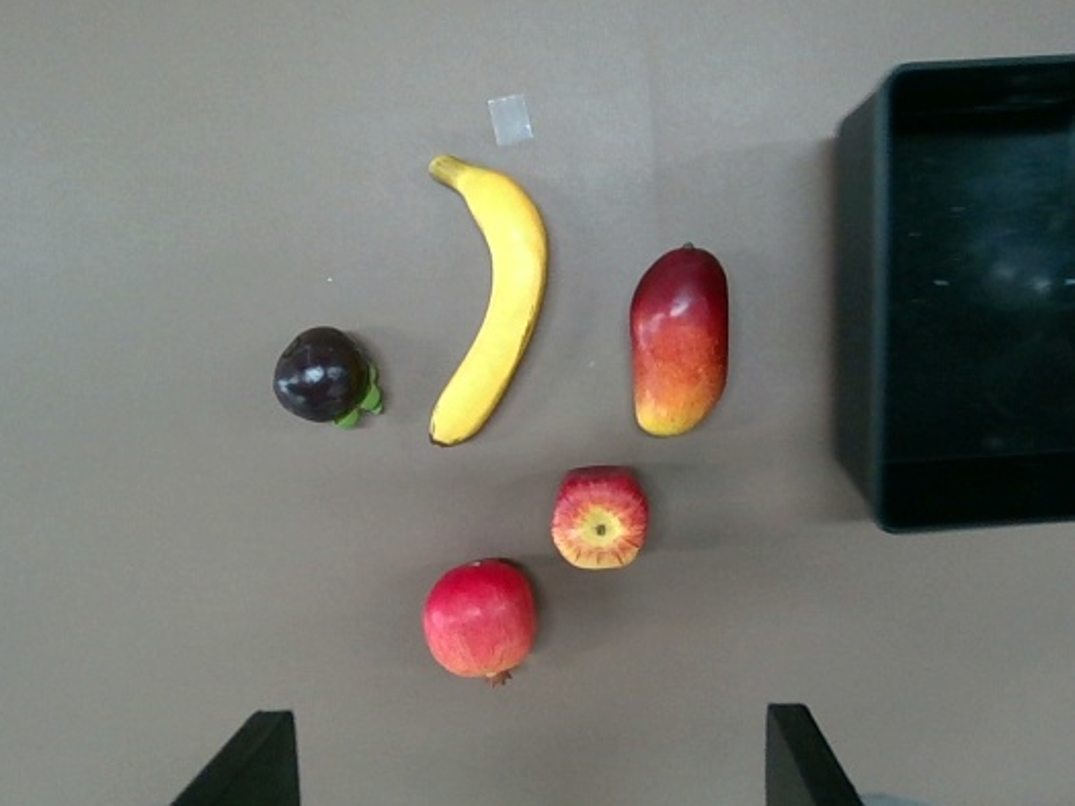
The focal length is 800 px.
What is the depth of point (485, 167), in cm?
52.8
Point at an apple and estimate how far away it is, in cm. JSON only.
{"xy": [602, 517], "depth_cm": 51.1}
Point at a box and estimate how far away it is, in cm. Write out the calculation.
Position in the image: (858, 314)
Endpoints: (1034, 58), (1034, 521)
Apparent size = 521 − 58 = 463 px
Physical size ≈ 24.9 cm
Distance = focal length × physical size / apparent size = 800 × 24.9 / 463 = 43.0 cm
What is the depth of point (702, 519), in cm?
57.2
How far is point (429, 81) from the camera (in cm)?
51.8
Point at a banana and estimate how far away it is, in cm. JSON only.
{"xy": [501, 294], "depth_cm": 51.1}
